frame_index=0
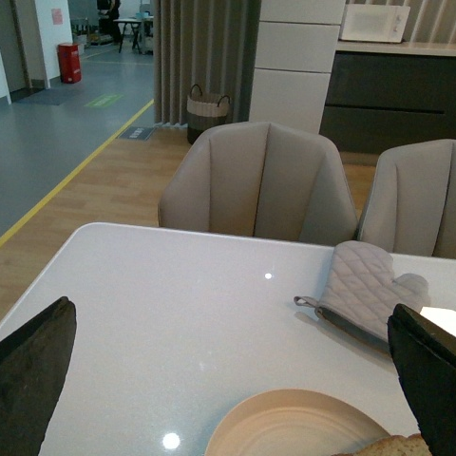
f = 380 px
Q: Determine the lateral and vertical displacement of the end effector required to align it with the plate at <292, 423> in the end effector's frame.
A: right 10.3cm, down 33.7cm
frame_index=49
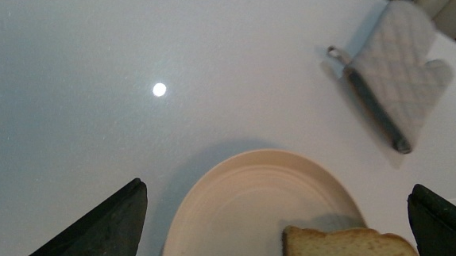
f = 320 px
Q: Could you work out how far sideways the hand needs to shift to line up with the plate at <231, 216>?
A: left 2.3cm
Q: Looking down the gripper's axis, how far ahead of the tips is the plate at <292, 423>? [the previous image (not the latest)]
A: about 18.8cm
